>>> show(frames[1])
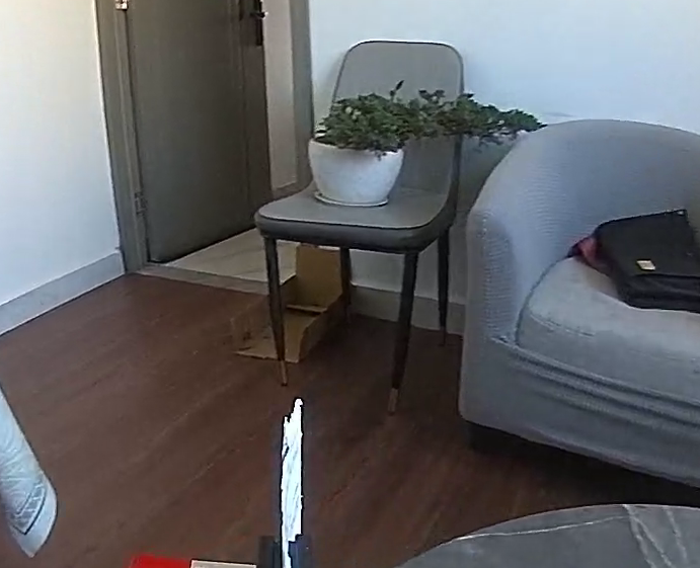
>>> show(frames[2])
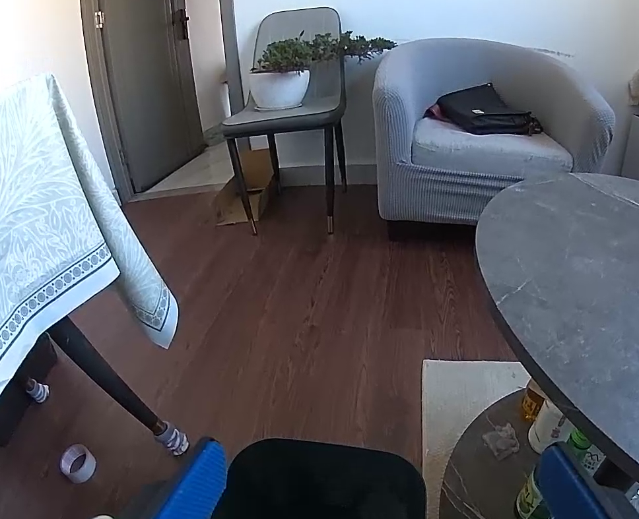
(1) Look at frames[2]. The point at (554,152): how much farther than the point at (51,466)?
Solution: 1.0 ft
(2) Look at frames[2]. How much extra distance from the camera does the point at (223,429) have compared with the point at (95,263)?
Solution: 1.1 ft
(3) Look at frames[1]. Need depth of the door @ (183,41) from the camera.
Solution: 7.7 ft
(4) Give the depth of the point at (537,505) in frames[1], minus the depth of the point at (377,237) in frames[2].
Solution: -0.9 ft
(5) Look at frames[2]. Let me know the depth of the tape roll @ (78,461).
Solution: 2.3 ft
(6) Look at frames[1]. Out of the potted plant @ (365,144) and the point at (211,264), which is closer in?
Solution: The potted plant @ (365,144)
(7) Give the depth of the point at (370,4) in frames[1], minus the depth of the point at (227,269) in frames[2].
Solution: 0.9 ft
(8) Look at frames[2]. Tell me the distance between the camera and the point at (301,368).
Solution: 3.0 ft
